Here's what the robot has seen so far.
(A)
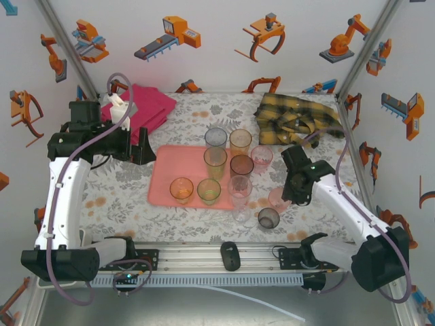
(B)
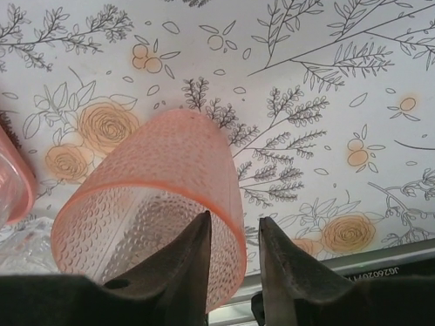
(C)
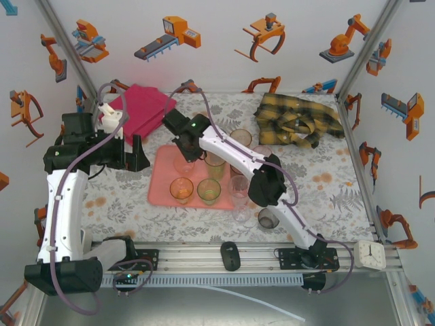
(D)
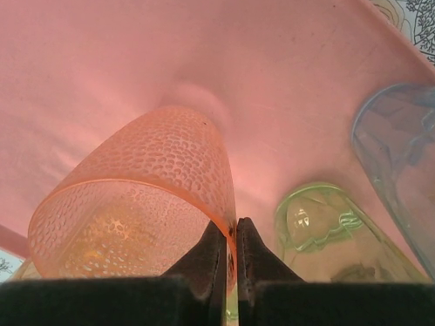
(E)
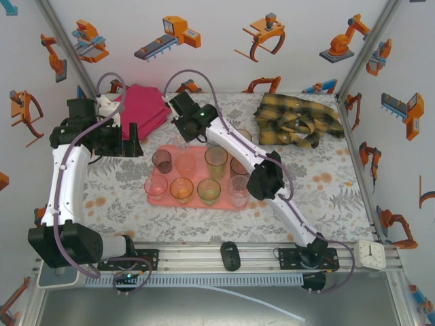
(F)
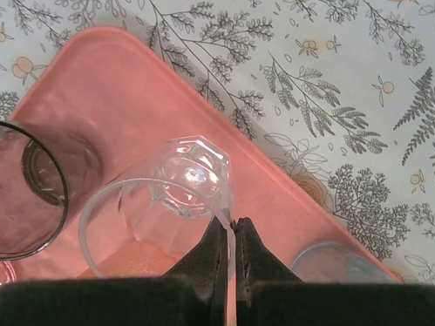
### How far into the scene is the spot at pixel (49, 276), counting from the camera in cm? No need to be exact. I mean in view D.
Roughly 14 cm.

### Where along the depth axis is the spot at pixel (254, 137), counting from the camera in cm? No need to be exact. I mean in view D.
22 cm or so.

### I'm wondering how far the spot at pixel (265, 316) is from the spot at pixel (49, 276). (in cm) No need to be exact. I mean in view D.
It comes to 13 cm.

